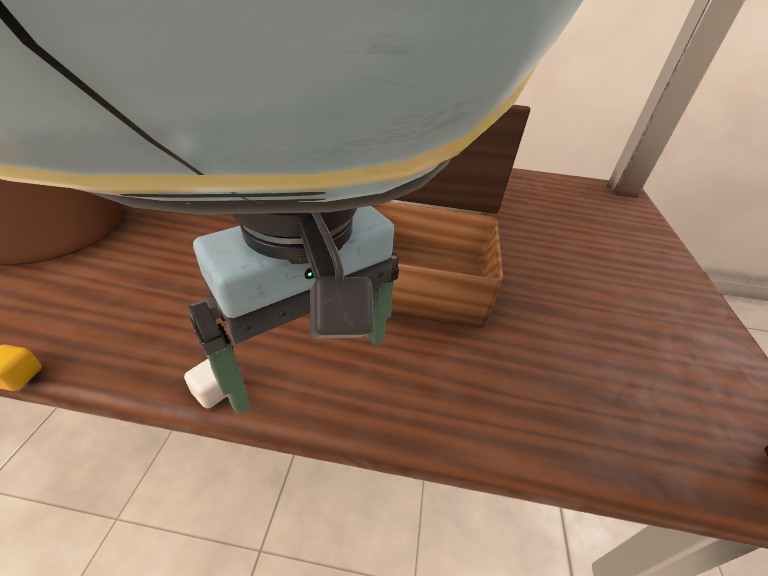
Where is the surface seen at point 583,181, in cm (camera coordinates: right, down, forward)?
(42.1, -22.5, 81.5)

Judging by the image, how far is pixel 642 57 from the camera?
1.34 m

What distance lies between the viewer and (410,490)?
3.518 ft

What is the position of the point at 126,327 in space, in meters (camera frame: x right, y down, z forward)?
(-0.295, 0.045, 0.443)

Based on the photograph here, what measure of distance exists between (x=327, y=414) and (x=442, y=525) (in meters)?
0.83

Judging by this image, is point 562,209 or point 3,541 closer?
point 562,209

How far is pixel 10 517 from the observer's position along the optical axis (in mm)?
966

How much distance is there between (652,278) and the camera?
574 mm

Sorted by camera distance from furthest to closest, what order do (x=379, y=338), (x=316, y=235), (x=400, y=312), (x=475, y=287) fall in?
(x=400, y=312) → (x=475, y=287) → (x=379, y=338) → (x=316, y=235)

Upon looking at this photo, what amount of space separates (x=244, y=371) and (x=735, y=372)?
556mm

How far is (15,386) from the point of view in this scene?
36.8 cm

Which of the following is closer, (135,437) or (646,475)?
(646,475)

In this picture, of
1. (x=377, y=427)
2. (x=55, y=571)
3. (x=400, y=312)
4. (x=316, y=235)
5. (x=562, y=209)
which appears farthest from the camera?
(x=55, y=571)

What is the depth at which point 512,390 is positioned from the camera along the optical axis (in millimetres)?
410

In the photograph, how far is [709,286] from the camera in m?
0.57

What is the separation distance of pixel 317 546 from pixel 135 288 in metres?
0.81

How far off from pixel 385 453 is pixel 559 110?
1558mm

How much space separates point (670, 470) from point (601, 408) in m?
0.07

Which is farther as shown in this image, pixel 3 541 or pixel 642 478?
pixel 3 541

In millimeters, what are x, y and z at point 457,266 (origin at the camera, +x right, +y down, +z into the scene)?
(107, -31, 560)

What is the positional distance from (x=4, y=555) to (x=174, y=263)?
97.1 centimetres

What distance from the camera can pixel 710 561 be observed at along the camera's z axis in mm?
453

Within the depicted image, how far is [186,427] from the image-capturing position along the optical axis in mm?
373
